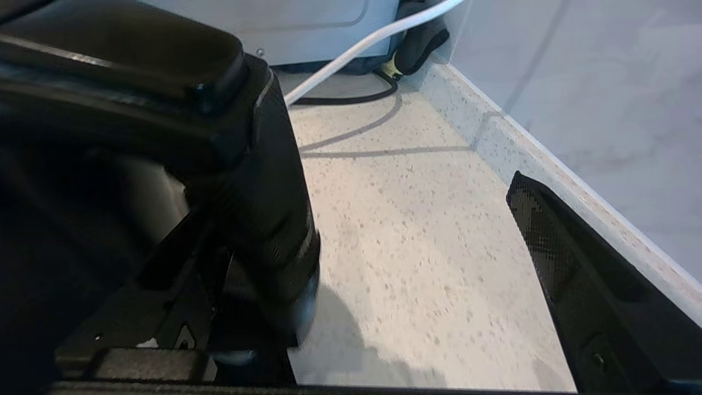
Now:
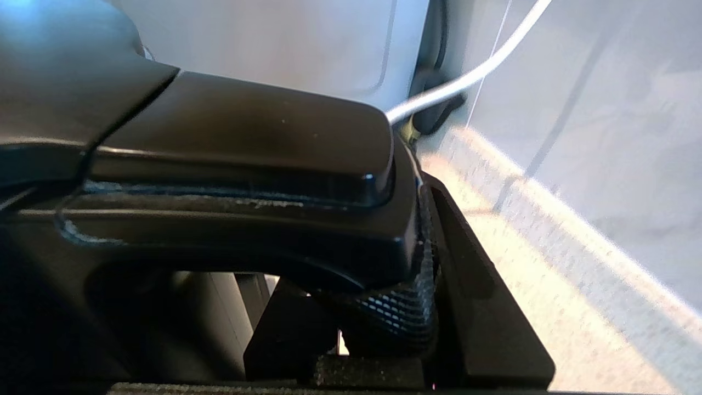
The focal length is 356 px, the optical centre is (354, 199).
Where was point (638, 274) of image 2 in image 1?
[596, 202]
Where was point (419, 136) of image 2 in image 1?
[401, 75]
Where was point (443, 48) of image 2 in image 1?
out of view
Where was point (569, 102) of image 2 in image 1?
[547, 36]
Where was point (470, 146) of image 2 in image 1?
[450, 85]
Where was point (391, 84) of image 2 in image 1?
[373, 16]
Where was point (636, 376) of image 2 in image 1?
hidden
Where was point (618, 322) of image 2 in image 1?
hidden
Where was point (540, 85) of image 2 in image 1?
[521, 19]
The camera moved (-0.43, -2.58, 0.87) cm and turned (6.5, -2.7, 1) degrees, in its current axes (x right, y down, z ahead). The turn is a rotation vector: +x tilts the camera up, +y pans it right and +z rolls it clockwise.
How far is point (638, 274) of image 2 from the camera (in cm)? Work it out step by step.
Same point in image 1: (596, 202)
Lens distortion: small
Corrected for the turn = (596, 202) rotated by (-6.5, 2.7, -1) degrees = (624, 239)
Disparity in y = 239 - 274 = -35 px
Pixels from centre = 239 - 199 = 40 px
Depth = (focal length * move down - pixels from centre * move ahead) / disparity = (356 * (-2.58) - 40 * 0.87) / (-35) = (-918.48 - 34.8) / (-35) = -953.28 / (-35) = 27.2 cm
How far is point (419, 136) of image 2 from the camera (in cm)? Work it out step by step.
Same point in image 1: (401, 75)
Lens distortion: small
Corrected for the turn = (401, 75) rotated by (-6.5, 2.7, -1) degrees = (415, 117)
Disparity in y = 117 - 136 = -19 px
Pixels from centre = 117 - 199 = -82 px
Depth = (focal length * move down - pixels from centre * move ahead) / disparity = (356 * (-2.58) - (-82) * 0.87) / (-19) = (-918.48 - (-71.34)) / (-19) = -847.14 / (-19) = 44.6 cm
